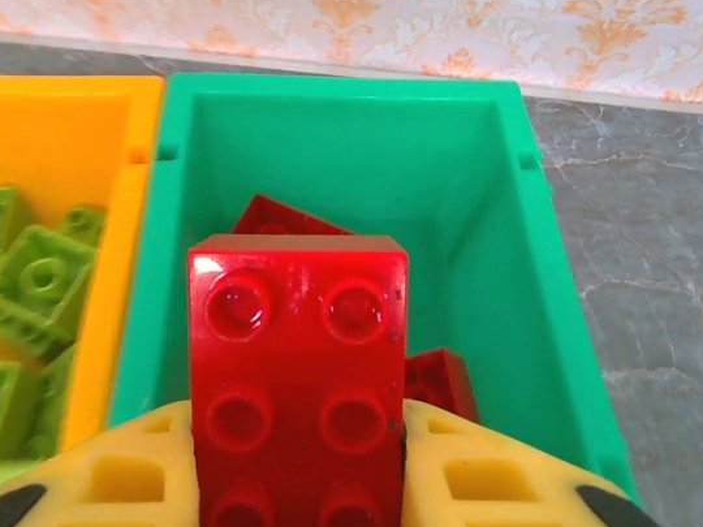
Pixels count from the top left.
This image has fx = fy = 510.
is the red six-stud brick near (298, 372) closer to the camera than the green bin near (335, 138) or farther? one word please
closer
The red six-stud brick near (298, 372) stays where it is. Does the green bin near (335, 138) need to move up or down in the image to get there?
down
